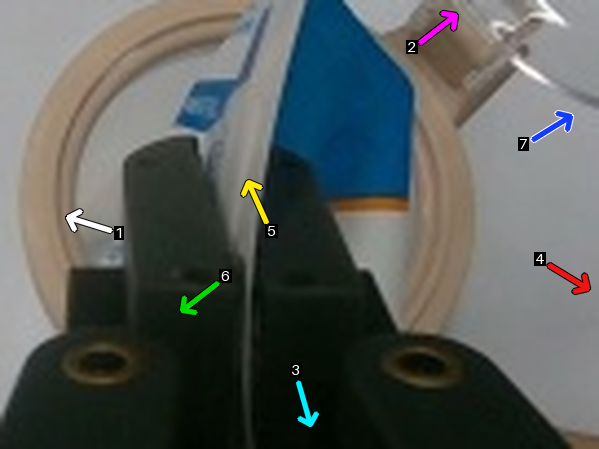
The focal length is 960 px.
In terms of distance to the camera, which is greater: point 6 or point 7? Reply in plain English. Looks like point 7.
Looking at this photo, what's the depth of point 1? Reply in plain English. 16.0 centimetres.
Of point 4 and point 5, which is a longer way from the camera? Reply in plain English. I think point 4.
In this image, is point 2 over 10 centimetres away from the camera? Yes
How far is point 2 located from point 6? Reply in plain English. They're about 10.4 centimetres apart.
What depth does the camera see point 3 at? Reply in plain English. It's about 8.9 centimetres away.
